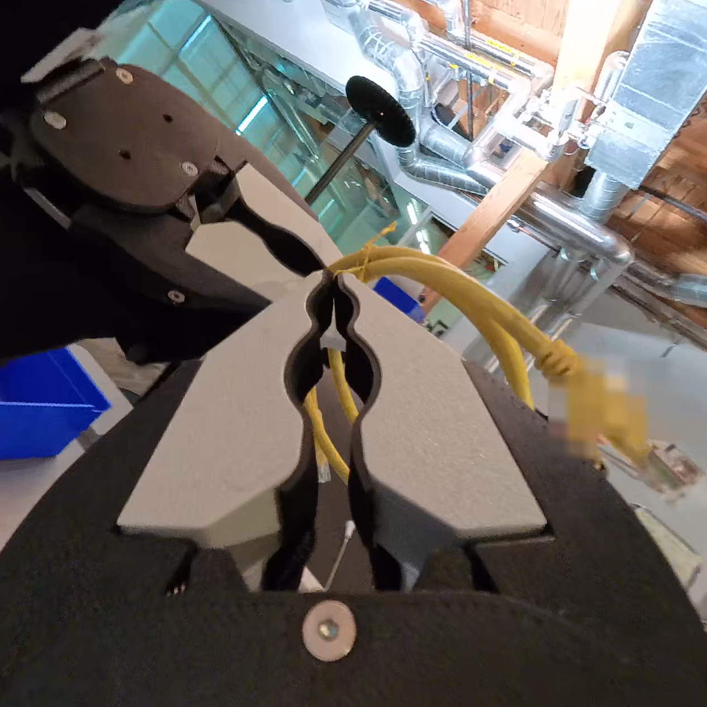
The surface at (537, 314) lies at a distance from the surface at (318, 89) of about 3.25 meters.
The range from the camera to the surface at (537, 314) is 4.44 meters.
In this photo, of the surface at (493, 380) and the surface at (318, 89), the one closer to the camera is the surface at (493, 380).
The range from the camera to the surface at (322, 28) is 3.48 meters.
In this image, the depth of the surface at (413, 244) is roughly 4.62 meters.
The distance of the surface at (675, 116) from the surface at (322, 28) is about 2.83 meters.
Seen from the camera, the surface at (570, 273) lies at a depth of 3.67 meters.
